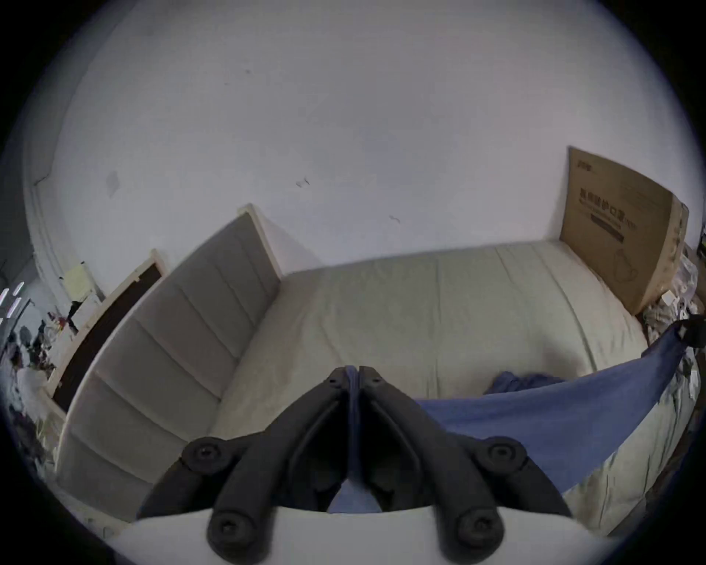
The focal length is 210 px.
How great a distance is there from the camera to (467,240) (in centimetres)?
83.7

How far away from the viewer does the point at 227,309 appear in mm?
602

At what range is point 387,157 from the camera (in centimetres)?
67.8

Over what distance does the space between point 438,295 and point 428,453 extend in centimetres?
66.4

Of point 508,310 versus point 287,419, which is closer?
point 287,419

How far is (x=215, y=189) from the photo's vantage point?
77.6 centimetres

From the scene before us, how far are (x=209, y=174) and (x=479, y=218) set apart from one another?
48.21 inches

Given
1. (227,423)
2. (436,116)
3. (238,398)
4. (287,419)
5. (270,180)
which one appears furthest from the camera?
(270,180)

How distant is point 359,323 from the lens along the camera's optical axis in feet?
2.097

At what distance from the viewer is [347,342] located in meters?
0.587

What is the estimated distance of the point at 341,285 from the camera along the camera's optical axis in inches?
32.50

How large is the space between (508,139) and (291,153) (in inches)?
34.25

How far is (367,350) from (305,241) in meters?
0.583

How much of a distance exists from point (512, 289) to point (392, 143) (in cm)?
66.9

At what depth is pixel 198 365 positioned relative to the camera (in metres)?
0.445

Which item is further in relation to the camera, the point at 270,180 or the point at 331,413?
the point at 270,180

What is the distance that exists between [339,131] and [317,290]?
0.623 m

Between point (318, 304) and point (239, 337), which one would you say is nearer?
point (239, 337)

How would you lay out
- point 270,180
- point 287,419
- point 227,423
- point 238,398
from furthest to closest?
point 270,180 → point 238,398 → point 227,423 → point 287,419

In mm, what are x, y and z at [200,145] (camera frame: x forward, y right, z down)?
(638, -688, -624)

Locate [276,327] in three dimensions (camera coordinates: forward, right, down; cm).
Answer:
(70.9, -27.5, 15.7)

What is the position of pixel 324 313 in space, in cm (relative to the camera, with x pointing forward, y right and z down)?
(71.3, -10.1, 10.6)

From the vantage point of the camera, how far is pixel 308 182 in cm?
75.7
